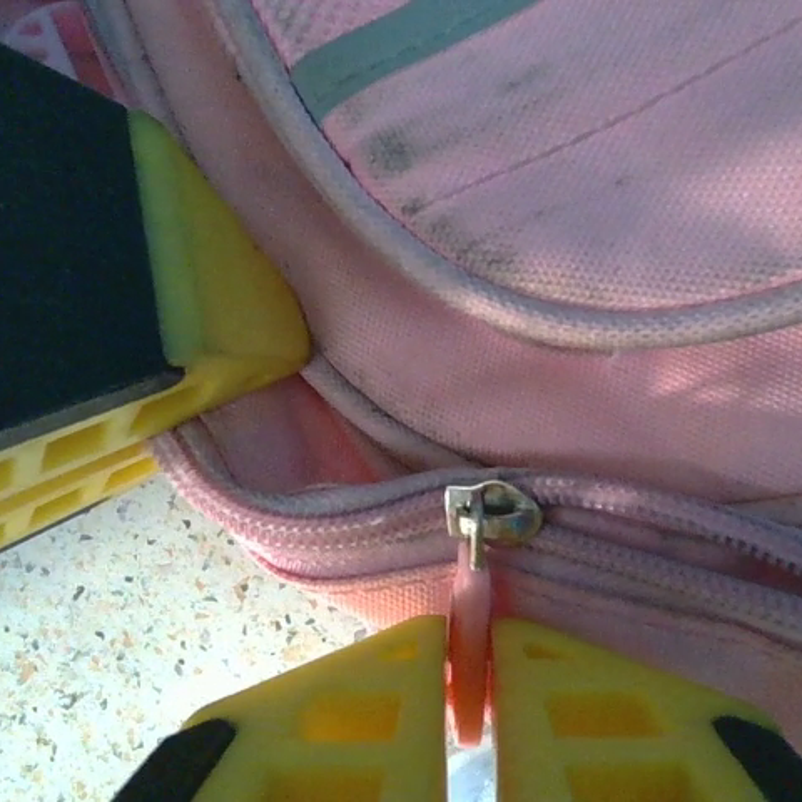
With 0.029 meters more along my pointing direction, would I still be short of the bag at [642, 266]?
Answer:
no
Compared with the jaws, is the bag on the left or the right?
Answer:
To center on the bag, the arm must translate right.
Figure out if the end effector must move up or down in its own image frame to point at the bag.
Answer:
Pointing the TCP at the bag means moving it in the image up.
